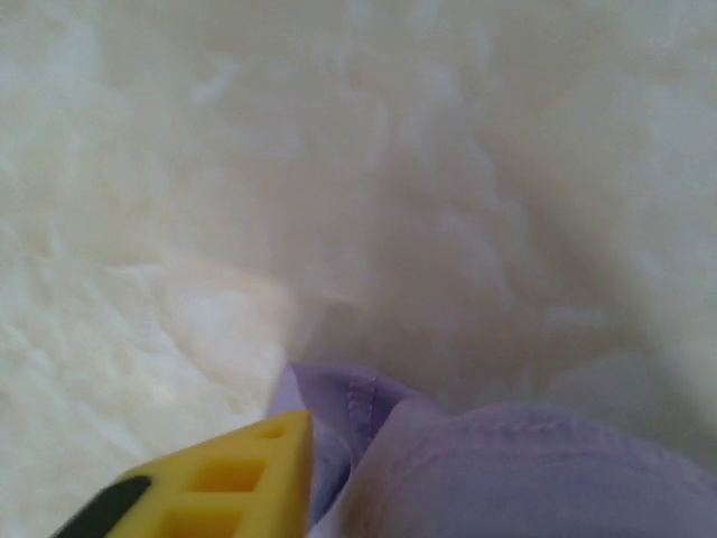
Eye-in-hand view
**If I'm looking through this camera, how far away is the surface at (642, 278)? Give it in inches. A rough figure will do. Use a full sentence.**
The estimated depth of the surface at (642, 278) from the camera is 4 inches.

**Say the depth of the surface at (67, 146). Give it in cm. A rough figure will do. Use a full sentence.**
In camera coordinates, the surface at (67, 146) has a depth of 14 centimetres.

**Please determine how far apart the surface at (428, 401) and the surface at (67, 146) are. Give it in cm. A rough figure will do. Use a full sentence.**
The distance of the surface at (428, 401) from the surface at (67, 146) is about 14 centimetres.

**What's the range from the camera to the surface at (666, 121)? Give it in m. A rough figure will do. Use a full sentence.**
The distance between the lens and the surface at (666, 121) is 0.10 metres.

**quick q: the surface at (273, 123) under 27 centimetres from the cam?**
Yes.

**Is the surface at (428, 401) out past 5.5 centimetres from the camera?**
Yes.

